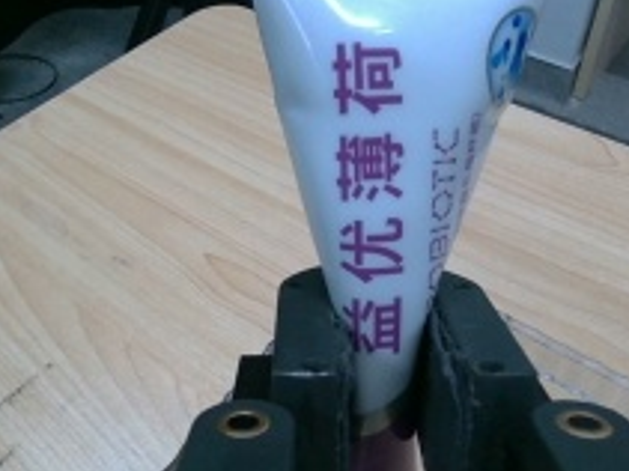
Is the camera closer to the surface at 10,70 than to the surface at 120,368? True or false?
false

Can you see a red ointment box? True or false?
false

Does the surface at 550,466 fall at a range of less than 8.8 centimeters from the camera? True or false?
true

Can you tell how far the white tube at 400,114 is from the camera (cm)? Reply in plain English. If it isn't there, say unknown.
7.4 centimeters or so.

